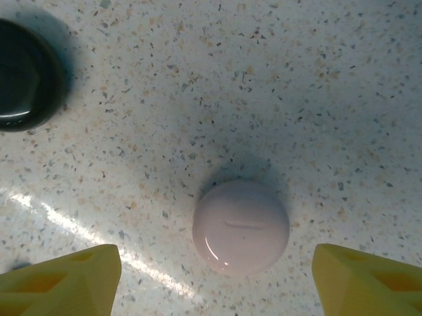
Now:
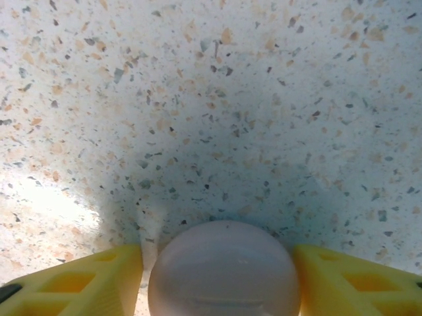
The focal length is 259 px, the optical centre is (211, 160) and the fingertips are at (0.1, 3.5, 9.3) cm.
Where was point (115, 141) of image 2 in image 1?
[177, 127]
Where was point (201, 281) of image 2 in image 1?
[229, 212]
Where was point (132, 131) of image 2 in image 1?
[188, 122]
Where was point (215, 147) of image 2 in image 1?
[238, 135]
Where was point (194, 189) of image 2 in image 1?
[223, 161]
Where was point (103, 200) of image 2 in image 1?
[163, 165]
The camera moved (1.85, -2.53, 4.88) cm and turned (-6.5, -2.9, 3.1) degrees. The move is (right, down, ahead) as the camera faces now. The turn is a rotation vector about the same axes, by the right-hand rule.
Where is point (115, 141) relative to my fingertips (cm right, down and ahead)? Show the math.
Match in image 1: (177, 127)
Lens distortion: small
With the camera's turn undone = (177, 127) rotated by (6.5, 2.9, -3.1) degrees = (187, 98)
Shift in x = 187 - 115 = 72 px
Pixels from centre = 187 - 211 = -24 px
Depth = (focal length * move right - pixels from centre * move ahead) / shift = (259 * 1.85 - (-24) * 4.88) / 72 = (479.15 - (-117.12)) / 72 = 596.27 / 72 = 8.3 cm
Right of the camera = (x - centre x) * depth / focal length = (115 - 211) * 8.3 / 259 = -3.1 cm
Down from the camera = (y - centre y) * depth / focal length = (141 - 160) * 8.3 / 259 = -0.6 cm
From the fingertips = (right, down, depth) - fingertips = (-3.1, -0.6, 8.3) - (0.1, 3.5, 9.3) = (-3.2, -4.1, -1.0) cm
Between the fingers? no
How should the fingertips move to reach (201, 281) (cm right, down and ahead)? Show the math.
Match in image 1: (229, 212)
Lens distortion: small
With the camera's turn undone = (229, 212) rotated by (6.5, 2.9, -3.1) degrees = (244, 181)
Shift in y = 181 - 281 = -100 px
Pixels from centre = 181 - 160 = 21 px
Depth = (focal length * move down - pixels from centre * move ahead) / shift = (259 * (-2.53) - 21 * 4.88) / (-100) = (-655.27 - 102.48) / (-100) = -757.75 / (-100) = 7.6 cm
Right of the camera = (x - centre x) * depth / focal length = (201 - 211) * 7.6 / 259 = -0.3 cm
Down from the camera = (y - centre y) * depth / focal length = (281 - 160) * 7.6 / 259 = 3.6 cm
From the fingertips = (right, down, depth) - fingertips = (-0.3, 3.6, 7.6) - (0.1, 3.5, 9.3) = (-0.4, 0.1, -1.7) cm
Between the fingers? yes
